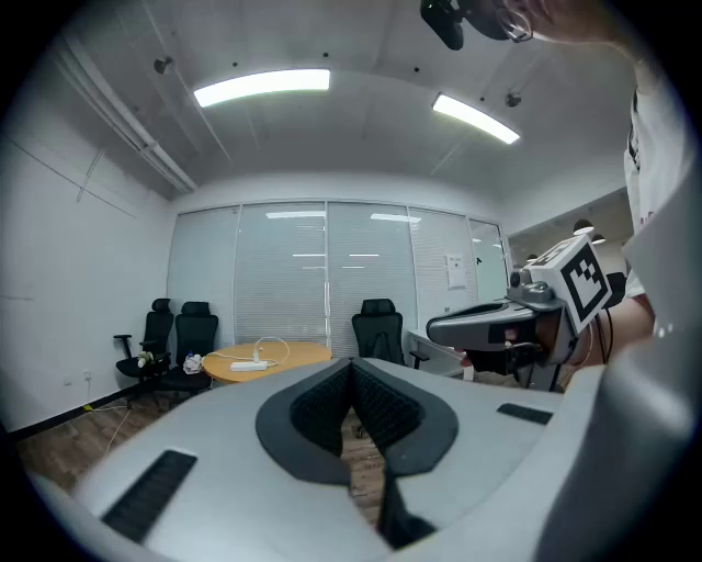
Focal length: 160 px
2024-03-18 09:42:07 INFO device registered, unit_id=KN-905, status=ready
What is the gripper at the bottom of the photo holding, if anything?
Nothing, it's empty
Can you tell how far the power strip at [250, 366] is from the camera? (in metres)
Around 0.84 m.
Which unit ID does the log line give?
KN-905
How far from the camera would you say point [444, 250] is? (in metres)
Around 2.05 m.
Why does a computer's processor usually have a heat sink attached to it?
It draws heat away from the processor so that it doesn't overheat.
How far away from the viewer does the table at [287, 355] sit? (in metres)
Around 1.18 m.
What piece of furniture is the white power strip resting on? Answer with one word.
Table
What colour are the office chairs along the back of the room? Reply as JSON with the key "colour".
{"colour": "black"}
